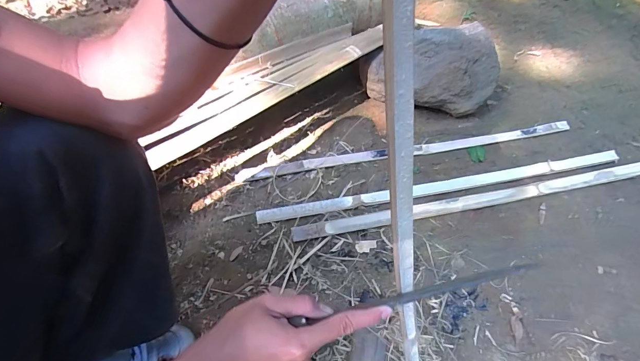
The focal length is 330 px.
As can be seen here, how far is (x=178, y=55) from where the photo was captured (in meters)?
0.204

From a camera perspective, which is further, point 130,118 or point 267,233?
point 267,233

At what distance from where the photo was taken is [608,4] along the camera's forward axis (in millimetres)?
1357

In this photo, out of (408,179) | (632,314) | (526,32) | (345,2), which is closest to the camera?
(408,179)

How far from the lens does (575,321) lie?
582mm

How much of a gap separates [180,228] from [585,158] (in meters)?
0.977

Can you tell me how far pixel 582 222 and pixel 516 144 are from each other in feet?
0.797

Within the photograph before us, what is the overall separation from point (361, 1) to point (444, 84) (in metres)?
0.293

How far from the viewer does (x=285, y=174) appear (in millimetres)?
793

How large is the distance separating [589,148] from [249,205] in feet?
2.880

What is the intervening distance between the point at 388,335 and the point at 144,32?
0.545 metres

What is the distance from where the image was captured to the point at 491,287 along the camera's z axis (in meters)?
0.628

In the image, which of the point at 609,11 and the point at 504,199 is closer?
the point at 504,199

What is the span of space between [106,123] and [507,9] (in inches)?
59.81

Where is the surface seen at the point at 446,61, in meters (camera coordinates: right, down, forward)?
(0.294, -0.272, 0.748)

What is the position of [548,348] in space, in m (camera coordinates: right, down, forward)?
(0.415, 0.304, 0.560)

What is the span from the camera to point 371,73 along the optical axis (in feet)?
2.732

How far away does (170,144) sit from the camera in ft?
2.066

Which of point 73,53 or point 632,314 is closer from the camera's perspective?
point 73,53

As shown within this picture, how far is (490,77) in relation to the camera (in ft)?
2.591

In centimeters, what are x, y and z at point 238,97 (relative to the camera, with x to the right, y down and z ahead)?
(-16.6, -17.2, 69.8)

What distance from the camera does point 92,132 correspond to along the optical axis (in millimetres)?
290

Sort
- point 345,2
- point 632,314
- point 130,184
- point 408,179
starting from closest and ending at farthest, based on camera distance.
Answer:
point 408,179
point 130,184
point 632,314
point 345,2
